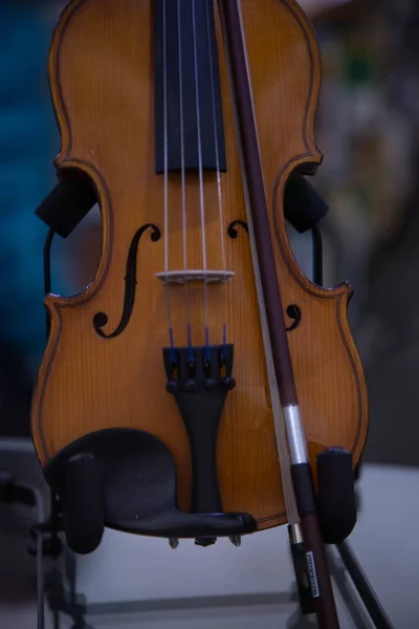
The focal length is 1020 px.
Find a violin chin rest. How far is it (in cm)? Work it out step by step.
Location: (128, 491)
Edges: (44, 468), (254, 530)
Size in the image = sqrt((254 - 44)^2 + (530 - 468)^2) = 219 px
True size: about 11.8 cm
Depth = focal length * true size / size in the image = 1020 * 11.8 / 219 = 55.0 cm
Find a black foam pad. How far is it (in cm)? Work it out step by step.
Location: (336, 495)
Edges: (334, 448), (337, 543)
Size in the image = sqrt((337 - 334)^2 + (543 - 448)^2) = 95 px
True size: about 5.1 cm
Depth = focal length * true size / size in the image = 1020 * 5.1 / 95 = 54.8 cm
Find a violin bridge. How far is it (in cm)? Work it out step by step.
Location: (195, 276)
Edges: (156, 277), (233, 276)
Size in the image = sqrt((233 - 156)^2 + (277 - 276)^2) = 77 px
True size: about 4.5 cm
Depth = focal length * true size / size in the image = 1020 * 4.5 / 77 = 59.6 cm
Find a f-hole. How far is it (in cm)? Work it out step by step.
Location: (128, 285)
Edges: (106, 338), (151, 223)
Size in the image = sqrt((151 - 106)^2 + (338 - 223)^2) = 123 px
True size: about 7.2 cm
Depth = focal length * true size / size in the image = 1020 * 7.2 / 123 = 59.7 cm
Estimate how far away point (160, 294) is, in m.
0.601
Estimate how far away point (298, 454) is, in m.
0.555
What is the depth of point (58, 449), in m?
0.574
